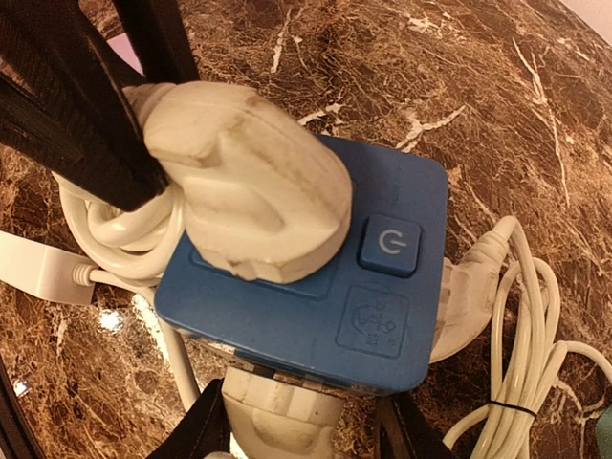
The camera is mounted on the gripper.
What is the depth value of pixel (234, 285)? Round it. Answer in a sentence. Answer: The depth of pixel (234, 285) is 0.06 m.
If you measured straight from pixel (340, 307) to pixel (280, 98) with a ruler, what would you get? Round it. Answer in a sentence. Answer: The straight-line distance between pixel (340, 307) and pixel (280, 98) is 0.19 m.
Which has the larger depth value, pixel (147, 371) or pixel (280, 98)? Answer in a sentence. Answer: Of pixel (147, 371) and pixel (280, 98), the more distant from the viewpoint is pixel (280, 98).
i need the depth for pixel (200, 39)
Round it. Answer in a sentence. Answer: Pixel (200, 39) appears at a camera distance of 0.25 m.
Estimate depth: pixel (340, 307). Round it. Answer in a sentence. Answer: The depth of pixel (340, 307) is 0.06 m.
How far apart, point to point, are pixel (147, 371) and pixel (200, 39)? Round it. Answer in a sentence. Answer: The distance separating pixel (147, 371) and pixel (200, 39) is roughly 0.26 m.
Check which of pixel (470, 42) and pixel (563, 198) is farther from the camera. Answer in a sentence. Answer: Of pixel (470, 42) and pixel (563, 198), the one sitting further away is pixel (470, 42).
